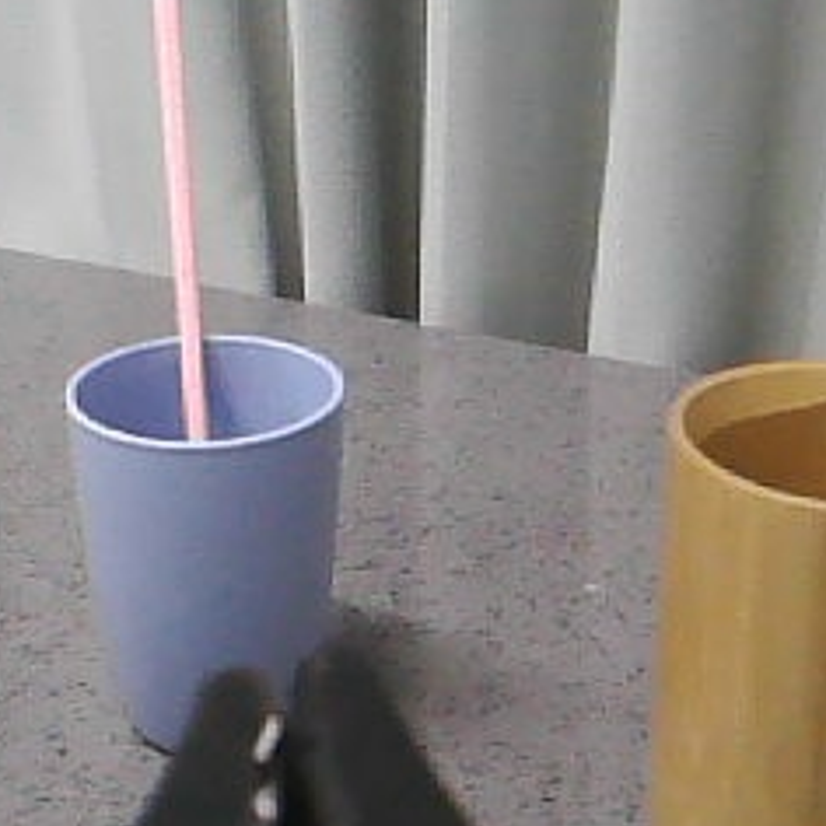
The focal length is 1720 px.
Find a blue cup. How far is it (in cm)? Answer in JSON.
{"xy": [204, 533], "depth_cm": 45.0}
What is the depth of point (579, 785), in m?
0.48
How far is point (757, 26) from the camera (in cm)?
71.8
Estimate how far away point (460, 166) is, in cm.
79.1
